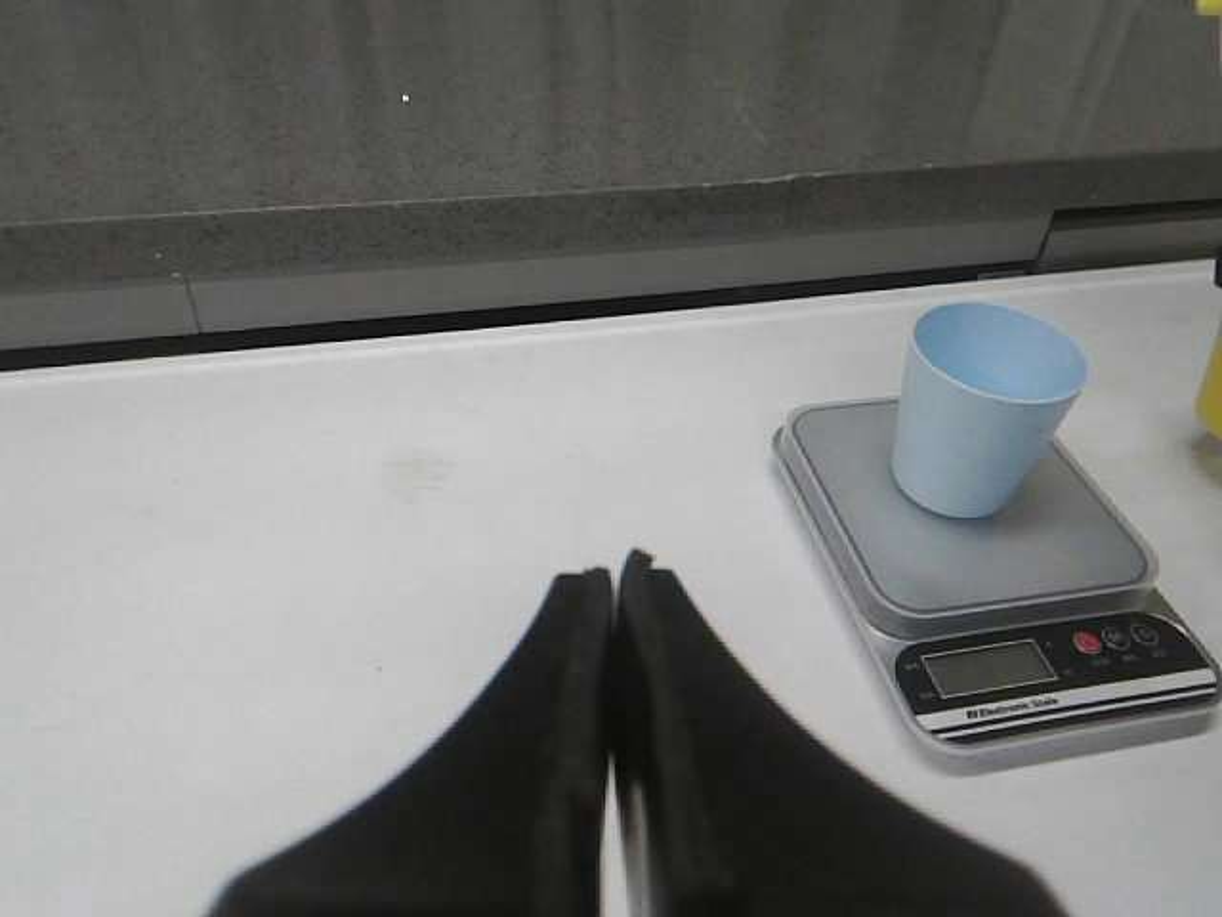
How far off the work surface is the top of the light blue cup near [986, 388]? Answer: Around 11.7 cm
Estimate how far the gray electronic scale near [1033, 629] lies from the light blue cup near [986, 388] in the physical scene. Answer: Around 11.5 cm
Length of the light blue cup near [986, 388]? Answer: Around 9.9 cm
